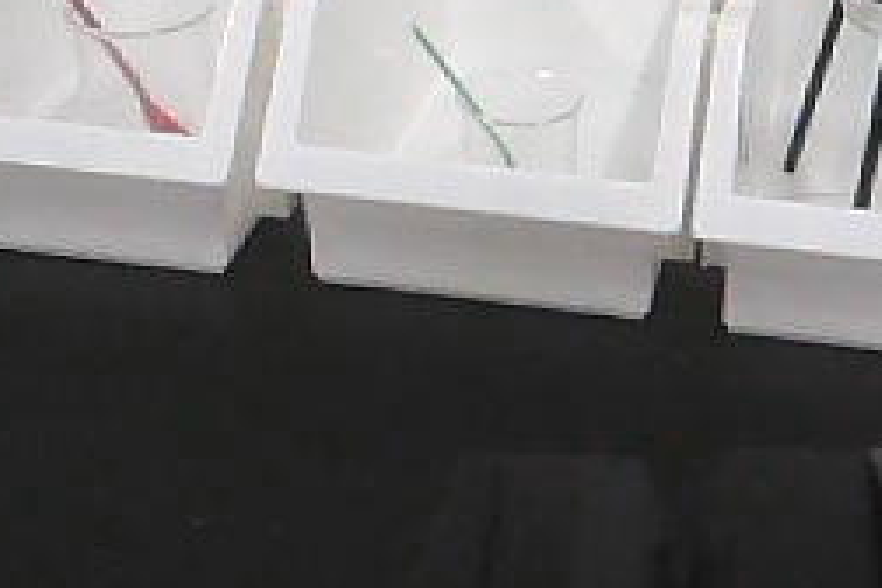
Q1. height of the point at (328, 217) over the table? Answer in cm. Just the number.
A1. 3.2

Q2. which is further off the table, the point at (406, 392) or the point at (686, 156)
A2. point at (686, 156)

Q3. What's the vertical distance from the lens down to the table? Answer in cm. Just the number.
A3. 36.1

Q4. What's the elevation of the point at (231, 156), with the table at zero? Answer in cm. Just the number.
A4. 6.1

